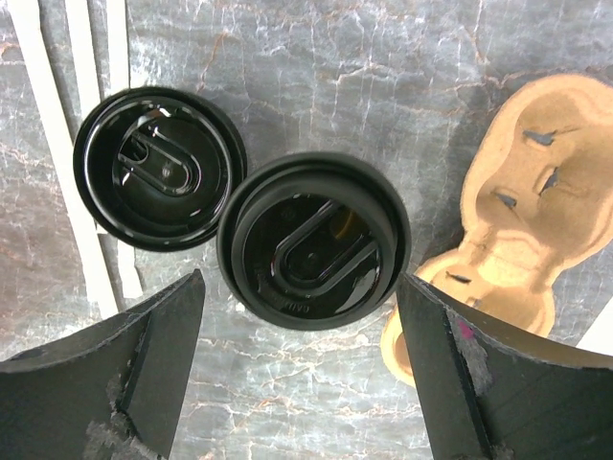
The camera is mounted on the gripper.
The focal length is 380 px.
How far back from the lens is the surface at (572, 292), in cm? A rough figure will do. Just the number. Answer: 29
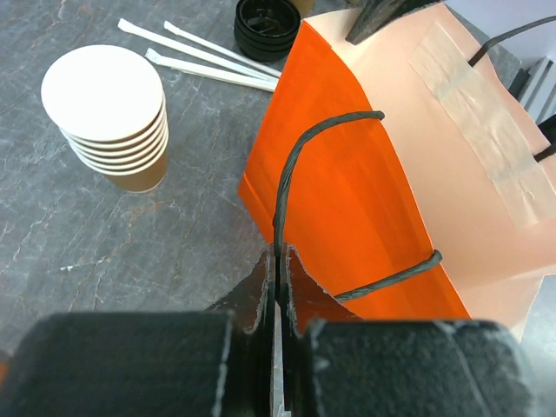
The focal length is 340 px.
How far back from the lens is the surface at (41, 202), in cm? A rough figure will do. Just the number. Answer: 38
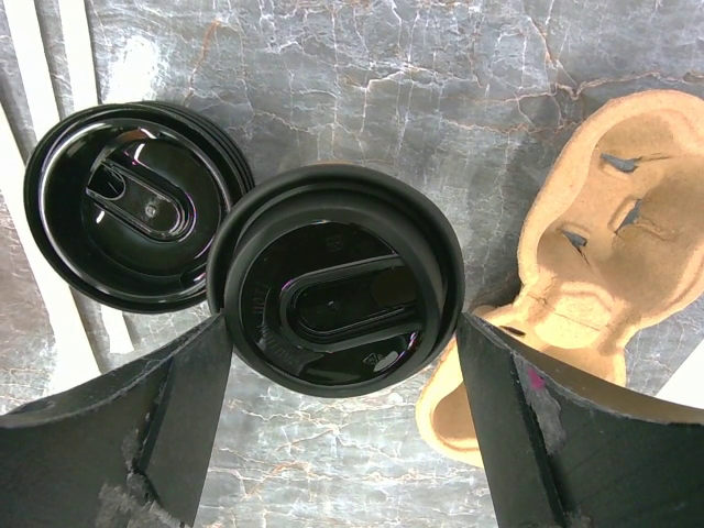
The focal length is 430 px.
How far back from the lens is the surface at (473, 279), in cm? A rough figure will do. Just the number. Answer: 26
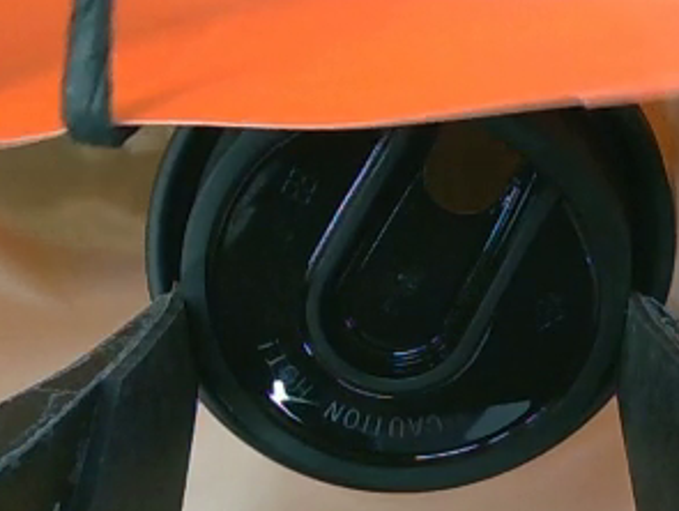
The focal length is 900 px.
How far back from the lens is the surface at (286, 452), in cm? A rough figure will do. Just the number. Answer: 15
